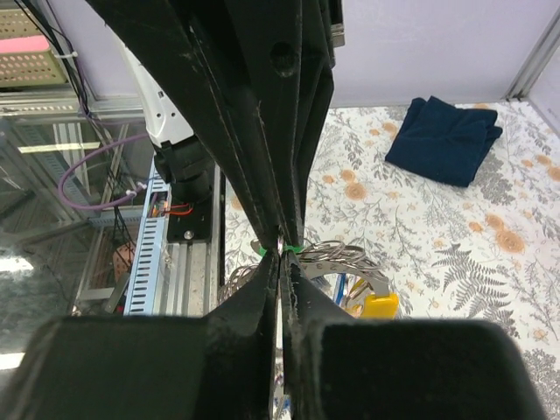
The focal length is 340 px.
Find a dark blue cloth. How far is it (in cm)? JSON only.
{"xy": [442, 143], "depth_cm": 64.8}
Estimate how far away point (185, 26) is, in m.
0.09
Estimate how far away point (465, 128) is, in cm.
66.3
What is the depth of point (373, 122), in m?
0.74
